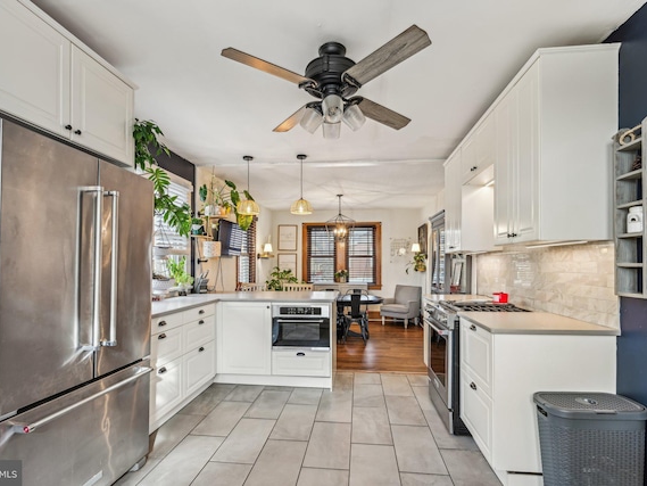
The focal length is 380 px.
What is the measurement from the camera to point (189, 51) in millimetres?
2174

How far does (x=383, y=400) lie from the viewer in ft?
11.3

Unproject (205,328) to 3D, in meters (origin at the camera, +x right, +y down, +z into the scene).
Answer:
(-1.12, 0.80, 3.50)

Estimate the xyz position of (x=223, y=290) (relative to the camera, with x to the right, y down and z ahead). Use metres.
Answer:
(-1.48, 0.70, 5.49)

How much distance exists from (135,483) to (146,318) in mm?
919

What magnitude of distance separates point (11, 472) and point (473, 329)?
246 centimetres

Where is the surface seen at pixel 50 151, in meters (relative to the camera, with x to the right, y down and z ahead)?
(-1.18, -0.39, 1.58)

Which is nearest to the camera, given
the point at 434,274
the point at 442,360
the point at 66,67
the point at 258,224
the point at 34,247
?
the point at 34,247

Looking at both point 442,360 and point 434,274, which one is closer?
point 442,360

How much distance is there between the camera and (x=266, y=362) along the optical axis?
3.74 m

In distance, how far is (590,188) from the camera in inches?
81.5

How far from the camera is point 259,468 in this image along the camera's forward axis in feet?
7.49

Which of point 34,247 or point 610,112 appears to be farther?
point 610,112

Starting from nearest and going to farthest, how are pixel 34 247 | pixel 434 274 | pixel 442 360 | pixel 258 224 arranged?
pixel 34 247 → pixel 442 360 → pixel 434 274 → pixel 258 224

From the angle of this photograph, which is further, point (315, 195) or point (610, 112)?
point (315, 195)

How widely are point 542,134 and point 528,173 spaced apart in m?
0.24

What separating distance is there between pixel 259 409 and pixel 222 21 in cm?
286

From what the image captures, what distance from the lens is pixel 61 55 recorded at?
1.75m

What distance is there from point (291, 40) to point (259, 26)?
20 cm

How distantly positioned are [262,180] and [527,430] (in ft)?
15.1

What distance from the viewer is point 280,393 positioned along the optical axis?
359 centimetres

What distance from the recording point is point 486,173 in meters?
3.11

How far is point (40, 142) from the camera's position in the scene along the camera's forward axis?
5.03ft
